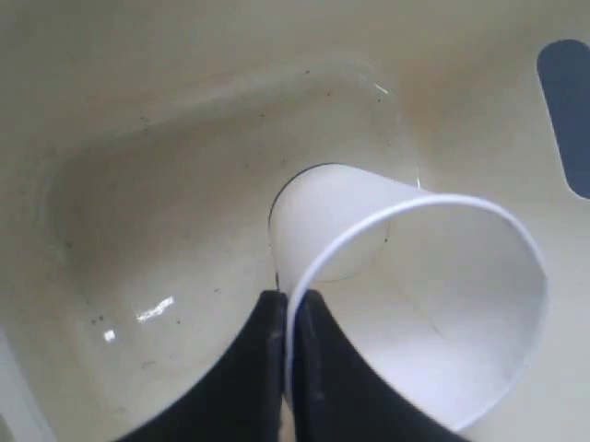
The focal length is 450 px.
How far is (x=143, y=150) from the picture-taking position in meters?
0.215

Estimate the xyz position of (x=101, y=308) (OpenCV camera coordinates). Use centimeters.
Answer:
(-8.7, 4.9, 20.8)

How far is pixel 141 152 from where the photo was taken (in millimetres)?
214

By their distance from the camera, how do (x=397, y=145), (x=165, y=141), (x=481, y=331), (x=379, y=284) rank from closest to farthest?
(x=481, y=331)
(x=379, y=284)
(x=165, y=141)
(x=397, y=145)

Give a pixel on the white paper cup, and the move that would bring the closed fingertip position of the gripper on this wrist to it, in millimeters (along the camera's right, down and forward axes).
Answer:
(433, 295), offset (52, 3, 48)

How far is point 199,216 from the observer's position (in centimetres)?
22.8

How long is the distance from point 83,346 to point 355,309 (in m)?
0.123

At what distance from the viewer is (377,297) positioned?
18.3cm

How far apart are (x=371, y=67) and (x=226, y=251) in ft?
0.415

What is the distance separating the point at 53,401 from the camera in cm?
20.3

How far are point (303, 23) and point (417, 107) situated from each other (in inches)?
4.06

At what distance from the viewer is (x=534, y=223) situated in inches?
9.32

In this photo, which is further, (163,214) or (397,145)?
(397,145)

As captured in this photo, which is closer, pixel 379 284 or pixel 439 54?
pixel 379 284

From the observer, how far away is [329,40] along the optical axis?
0.225 m

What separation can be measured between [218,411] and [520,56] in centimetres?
21.7

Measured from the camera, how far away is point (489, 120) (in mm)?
242

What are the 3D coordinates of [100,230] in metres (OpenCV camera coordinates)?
(-0.087, 0.013, 0.207)
